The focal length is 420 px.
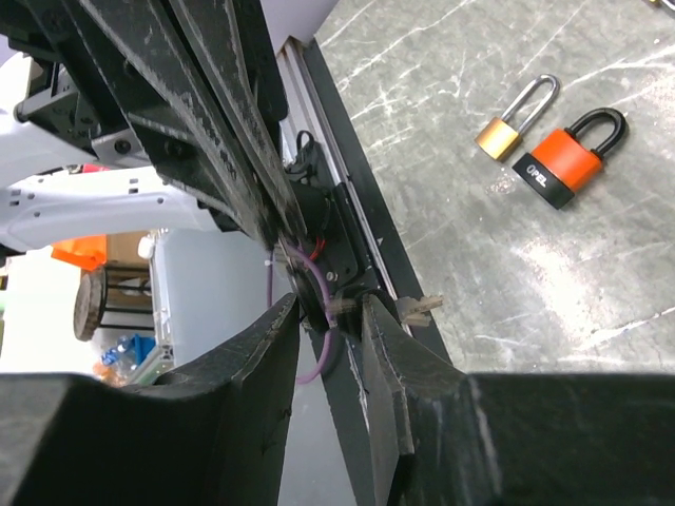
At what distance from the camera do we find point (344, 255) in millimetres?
458

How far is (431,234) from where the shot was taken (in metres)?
0.387

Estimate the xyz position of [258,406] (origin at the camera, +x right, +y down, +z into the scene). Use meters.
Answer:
(-0.016, 0.029, 0.078)

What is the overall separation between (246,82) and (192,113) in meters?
0.018

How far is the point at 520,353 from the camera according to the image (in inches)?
12.27

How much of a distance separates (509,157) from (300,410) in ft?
1.164

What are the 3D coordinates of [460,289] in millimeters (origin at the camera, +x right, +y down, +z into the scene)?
(99, 33, 357)

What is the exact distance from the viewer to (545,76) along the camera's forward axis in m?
0.323

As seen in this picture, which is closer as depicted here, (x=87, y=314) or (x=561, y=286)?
(x=561, y=286)

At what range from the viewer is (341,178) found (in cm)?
49.1

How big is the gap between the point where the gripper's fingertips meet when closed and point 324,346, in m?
0.305

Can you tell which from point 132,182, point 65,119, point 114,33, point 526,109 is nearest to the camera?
point 114,33

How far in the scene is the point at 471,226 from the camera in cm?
35.7

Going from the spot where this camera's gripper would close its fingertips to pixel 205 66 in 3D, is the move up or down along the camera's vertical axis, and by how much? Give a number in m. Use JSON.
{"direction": "up", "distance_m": 0.069}

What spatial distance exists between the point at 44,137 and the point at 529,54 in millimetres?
363

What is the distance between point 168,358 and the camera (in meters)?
0.770

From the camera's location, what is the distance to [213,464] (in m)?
0.059

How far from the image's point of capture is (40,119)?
0.812 ft

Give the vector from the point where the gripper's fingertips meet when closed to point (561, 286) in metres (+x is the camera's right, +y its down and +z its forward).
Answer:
(0.161, 0.007, 0.148)

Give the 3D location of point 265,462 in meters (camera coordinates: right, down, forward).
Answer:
(-0.016, 0.043, 0.084)

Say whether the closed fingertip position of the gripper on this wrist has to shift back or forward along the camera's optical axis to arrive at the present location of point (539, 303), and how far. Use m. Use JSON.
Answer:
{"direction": "forward", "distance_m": 0.158}

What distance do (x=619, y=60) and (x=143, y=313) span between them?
228.2 centimetres

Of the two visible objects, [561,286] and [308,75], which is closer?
[561,286]

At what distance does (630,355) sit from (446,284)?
0.145 m

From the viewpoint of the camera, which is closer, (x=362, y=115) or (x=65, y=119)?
(x=65, y=119)

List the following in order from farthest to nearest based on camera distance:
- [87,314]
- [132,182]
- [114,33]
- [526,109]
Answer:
1. [87,314]
2. [132,182]
3. [526,109]
4. [114,33]

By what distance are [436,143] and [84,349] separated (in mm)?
2280
